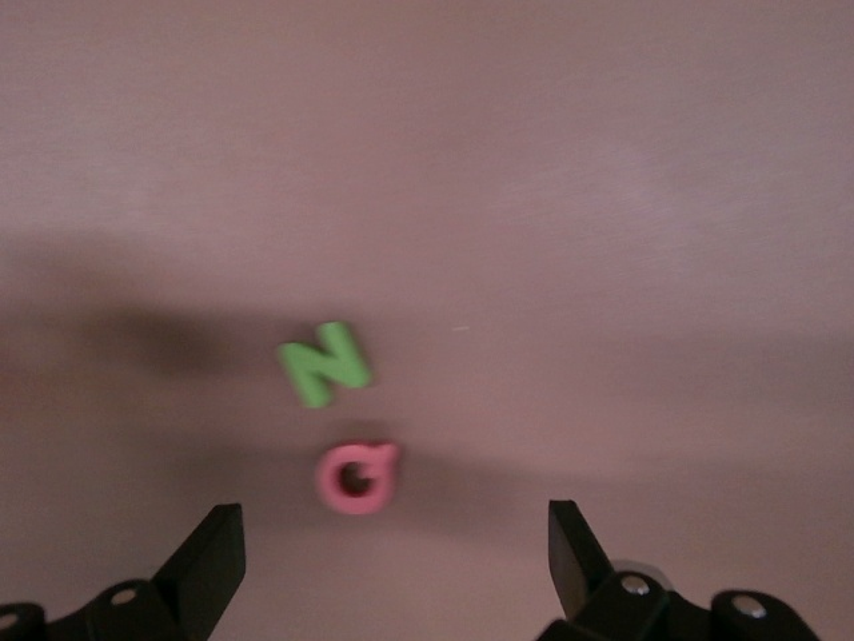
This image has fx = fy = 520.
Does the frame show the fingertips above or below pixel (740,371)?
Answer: The fingertips appear below pixel (740,371) in the frame.
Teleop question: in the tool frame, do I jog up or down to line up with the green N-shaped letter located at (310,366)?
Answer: Move the gripper up.
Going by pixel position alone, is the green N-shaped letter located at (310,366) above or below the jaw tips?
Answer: The green N-shaped letter located at (310,366) appears above the jaw tips in the picture.
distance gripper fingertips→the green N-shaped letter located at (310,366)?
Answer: It measures 88 millimeters.
